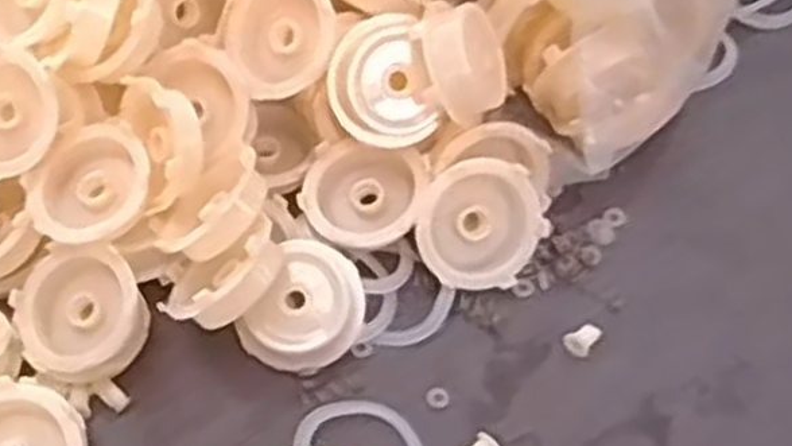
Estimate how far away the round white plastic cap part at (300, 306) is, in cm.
43.9
